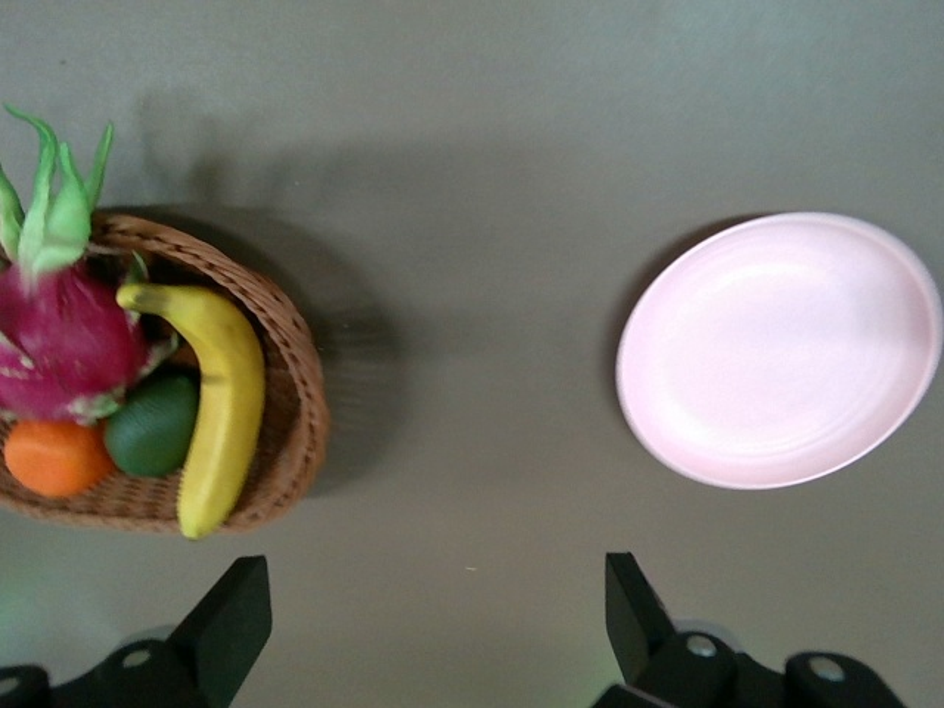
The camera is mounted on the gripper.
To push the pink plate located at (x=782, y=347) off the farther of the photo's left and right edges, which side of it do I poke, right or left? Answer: Right.
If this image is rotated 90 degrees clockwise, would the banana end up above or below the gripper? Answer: Above.
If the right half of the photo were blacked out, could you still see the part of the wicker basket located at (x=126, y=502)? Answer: Yes.
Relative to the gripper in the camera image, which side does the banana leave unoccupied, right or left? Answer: Right.
